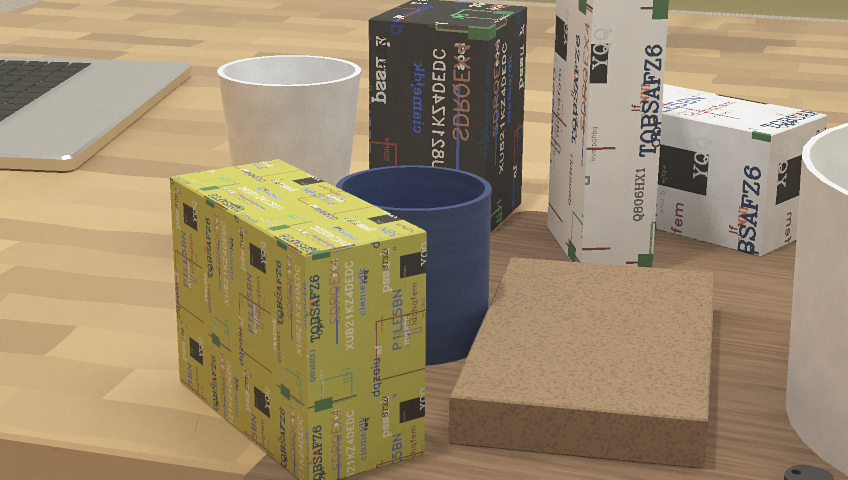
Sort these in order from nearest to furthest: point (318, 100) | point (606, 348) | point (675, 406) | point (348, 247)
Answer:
point (348, 247)
point (675, 406)
point (606, 348)
point (318, 100)

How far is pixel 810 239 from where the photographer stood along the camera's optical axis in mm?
607

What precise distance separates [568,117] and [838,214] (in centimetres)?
27.0

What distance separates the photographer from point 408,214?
67.4 cm

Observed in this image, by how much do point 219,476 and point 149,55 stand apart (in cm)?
82.2

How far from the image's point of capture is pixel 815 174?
598mm

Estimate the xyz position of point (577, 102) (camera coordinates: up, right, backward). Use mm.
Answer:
(75, 84, -808)

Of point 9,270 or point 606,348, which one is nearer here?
point 606,348

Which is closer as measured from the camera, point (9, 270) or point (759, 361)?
point (759, 361)

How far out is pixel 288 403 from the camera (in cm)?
58.7

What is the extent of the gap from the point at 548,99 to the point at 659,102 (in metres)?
0.426

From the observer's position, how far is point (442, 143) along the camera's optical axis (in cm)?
86.4

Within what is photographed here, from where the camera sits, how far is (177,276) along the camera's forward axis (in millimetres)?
660

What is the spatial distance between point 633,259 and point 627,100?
0.296 ft

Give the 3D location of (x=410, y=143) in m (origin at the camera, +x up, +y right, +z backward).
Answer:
(0.057, -0.008, -0.872)

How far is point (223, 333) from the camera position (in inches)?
24.74

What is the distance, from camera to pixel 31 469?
24.76 inches
